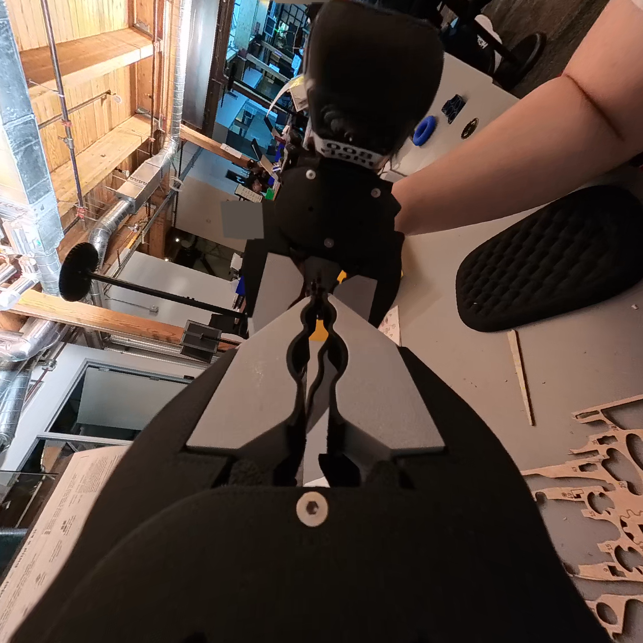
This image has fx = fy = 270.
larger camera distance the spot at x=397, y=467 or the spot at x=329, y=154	The spot at x=329, y=154.
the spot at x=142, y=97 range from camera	496 centimetres.
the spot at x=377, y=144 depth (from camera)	12 centimetres.
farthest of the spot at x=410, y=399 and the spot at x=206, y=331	The spot at x=206, y=331.
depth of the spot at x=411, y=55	8 centimetres.
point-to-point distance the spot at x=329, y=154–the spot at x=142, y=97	710 centimetres.
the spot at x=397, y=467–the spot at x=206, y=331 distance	259 centimetres.
